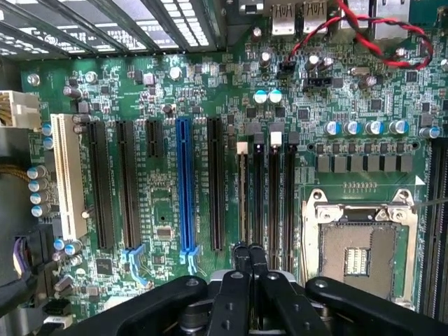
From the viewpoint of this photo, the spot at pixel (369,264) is 18.7 cm away.
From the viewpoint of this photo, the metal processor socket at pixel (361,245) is 18.6 cm away.
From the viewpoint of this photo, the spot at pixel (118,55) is 18.3 cm away.
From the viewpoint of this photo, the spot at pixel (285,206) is 18.6 cm away.
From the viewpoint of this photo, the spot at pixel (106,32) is 14.6 cm away.
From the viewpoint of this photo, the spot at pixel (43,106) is 19.1 cm away.
